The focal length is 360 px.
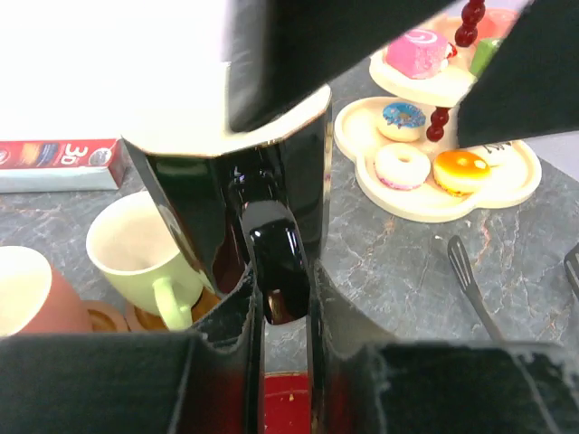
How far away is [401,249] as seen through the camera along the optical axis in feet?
1.314

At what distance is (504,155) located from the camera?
0.471 metres

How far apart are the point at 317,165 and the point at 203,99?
0.051 meters

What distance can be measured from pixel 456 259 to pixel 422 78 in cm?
19.9

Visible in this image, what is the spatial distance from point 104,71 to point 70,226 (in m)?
0.221

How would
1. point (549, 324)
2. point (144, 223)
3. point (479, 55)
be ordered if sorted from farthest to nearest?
1. point (479, 55)
2. point (549, 324)
3. point (144, 223)

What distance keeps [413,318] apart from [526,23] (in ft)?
0.991

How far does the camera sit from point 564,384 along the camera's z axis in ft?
0.100

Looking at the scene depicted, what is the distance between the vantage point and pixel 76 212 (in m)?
0.431

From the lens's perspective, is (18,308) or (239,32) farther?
(18,308)

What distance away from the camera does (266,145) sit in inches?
4.46

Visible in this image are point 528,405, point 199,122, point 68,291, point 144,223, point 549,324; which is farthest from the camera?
point 549,324

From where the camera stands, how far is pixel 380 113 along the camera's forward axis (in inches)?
20.66

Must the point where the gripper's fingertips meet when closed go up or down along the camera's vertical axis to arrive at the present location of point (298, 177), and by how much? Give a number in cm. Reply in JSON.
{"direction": "up", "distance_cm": 3.4}

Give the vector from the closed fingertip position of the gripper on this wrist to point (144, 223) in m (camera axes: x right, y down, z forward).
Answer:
(-0.131, -0.015, 0.163)

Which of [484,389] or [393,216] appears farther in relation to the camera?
[393,216]

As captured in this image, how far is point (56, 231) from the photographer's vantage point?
1.353 ft

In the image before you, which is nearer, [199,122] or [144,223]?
[199,122]

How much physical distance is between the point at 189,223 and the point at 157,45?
0.458 meters

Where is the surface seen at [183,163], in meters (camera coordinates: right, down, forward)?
(-0.036, -0.018, 0.115)

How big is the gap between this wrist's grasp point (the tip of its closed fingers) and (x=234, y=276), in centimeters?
2.5

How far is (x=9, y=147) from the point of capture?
17.50 inches

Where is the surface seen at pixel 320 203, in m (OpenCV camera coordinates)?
(0.011, -0.006, 0.147)

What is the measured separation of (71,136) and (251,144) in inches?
20.35

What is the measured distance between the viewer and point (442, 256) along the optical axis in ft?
1.295

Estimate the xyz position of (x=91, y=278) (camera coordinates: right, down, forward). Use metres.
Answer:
(-0.216, 0.064, 0.374)

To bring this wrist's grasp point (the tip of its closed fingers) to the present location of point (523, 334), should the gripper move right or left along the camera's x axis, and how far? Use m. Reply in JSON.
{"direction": "right", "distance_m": 0.024}
